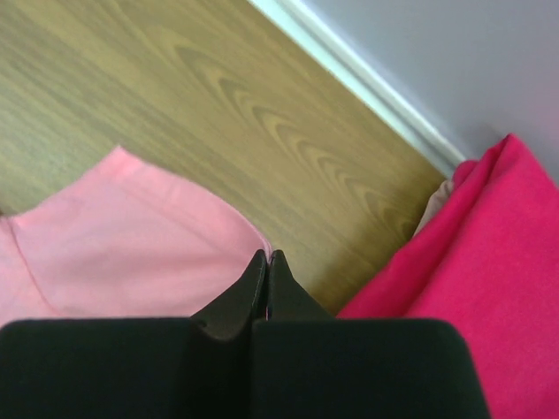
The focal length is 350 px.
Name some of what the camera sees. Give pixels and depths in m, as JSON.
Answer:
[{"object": "pink sleeve", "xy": [131, 237], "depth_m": 0.220}]

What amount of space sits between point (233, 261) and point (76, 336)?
0.206 metres

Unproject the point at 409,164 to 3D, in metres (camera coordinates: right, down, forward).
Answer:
(0.107, -0.037, 0.286)

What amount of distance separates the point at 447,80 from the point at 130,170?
0.231m

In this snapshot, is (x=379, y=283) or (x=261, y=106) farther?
(x=261, y=106)

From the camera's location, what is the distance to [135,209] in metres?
0.224

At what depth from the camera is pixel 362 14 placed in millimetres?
246

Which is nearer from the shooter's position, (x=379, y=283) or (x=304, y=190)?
(x=379, y=283)

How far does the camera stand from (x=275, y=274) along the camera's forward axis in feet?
0.372

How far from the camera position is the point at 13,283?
0.203 m

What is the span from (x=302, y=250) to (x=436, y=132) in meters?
0.156

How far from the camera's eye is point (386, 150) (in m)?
0.281

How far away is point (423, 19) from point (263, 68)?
11.1cm

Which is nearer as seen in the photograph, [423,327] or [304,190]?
[423,327]

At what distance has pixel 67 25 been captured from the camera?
0.218m

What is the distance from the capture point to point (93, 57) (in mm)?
222

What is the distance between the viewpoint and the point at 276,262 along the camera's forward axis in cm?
13.4

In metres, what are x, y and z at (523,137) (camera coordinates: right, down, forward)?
(0.178, -0.053, 0.250)
